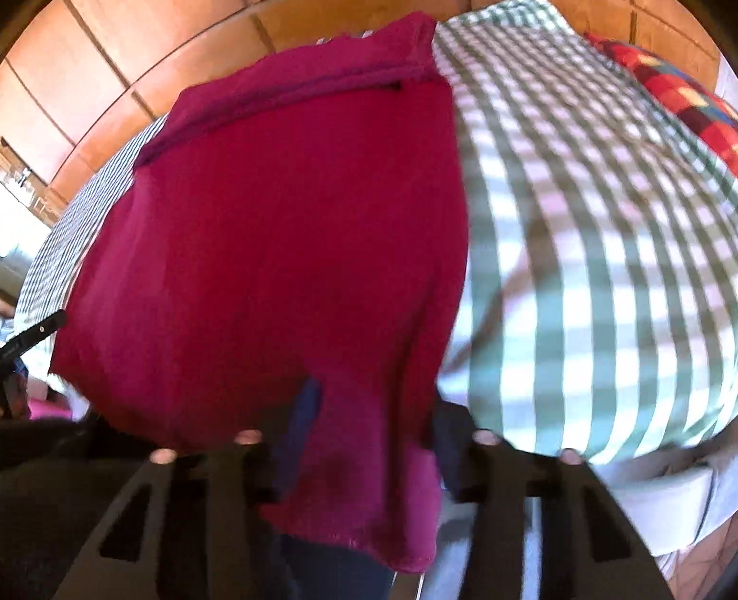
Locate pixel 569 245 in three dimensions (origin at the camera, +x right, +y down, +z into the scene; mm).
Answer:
(100, -28, 121)

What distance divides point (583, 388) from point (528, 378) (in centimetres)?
2.9

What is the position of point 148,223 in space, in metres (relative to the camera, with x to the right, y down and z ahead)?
(-0.198, -0.072, 0.205)

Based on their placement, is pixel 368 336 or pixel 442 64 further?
pixel 442 64

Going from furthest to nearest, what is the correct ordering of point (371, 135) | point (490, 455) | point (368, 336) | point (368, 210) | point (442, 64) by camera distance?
point (442, 64), point (371, 135), point (368, 210), point (368, 336), point (490, 455)

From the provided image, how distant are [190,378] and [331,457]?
89 mm

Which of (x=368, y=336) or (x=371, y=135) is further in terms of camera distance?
(x=371, y=135)

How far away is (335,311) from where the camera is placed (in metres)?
0.13

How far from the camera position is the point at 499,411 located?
106 mm

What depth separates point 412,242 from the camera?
0.450ft

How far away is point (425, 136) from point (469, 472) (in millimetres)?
184

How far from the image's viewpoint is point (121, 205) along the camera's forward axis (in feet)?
0.86

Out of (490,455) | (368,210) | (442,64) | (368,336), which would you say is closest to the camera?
(490,455)

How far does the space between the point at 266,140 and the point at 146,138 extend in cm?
46.2

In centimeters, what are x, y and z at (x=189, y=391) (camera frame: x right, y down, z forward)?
(-9.6, 4.8, 13.1)

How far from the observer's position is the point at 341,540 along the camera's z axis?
0.09m

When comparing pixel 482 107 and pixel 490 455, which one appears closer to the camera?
pixel 490 455

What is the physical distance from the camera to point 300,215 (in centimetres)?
16.1

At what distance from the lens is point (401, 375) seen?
0.12 metres

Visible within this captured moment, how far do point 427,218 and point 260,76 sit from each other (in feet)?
0.97

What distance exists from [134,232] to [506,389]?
31.2 centimetres

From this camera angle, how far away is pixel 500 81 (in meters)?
0.21

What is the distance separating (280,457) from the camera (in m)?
0.07
